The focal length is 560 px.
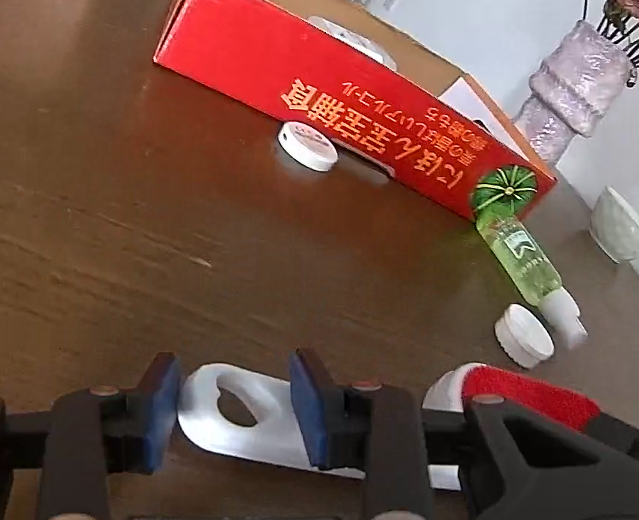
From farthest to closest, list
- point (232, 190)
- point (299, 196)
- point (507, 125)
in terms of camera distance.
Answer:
point (507, 125), point (299, 196), point (232, 190)

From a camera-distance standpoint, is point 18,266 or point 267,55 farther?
point 267,55

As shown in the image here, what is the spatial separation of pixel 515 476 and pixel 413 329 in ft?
0.676

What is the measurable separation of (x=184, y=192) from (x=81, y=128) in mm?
57

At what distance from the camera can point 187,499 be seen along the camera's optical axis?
144mm

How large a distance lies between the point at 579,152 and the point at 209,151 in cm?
94.0

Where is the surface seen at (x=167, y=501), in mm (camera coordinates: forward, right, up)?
(140, -40, -67)

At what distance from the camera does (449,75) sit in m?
0.595

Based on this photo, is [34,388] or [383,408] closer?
[383,408]

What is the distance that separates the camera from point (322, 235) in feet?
0.959

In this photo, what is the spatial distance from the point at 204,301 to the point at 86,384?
64mm

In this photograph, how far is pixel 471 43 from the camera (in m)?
1.465

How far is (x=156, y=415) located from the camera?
0.105 metres

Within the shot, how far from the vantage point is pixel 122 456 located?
9.5 cm

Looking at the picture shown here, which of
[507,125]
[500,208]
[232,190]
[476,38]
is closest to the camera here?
[232,190]

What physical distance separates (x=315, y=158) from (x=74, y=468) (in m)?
0.284

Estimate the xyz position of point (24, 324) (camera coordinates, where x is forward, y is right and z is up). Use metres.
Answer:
(0.151, -0.088, -0.021)

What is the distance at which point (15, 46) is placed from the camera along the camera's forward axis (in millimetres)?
250

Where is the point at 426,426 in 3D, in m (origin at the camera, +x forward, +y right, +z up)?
(0.104, 0.021, -0.032)

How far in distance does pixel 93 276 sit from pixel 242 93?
202 mm

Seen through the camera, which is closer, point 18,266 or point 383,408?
point 383,408

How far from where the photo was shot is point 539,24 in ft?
4.069

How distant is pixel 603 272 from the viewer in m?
0.639
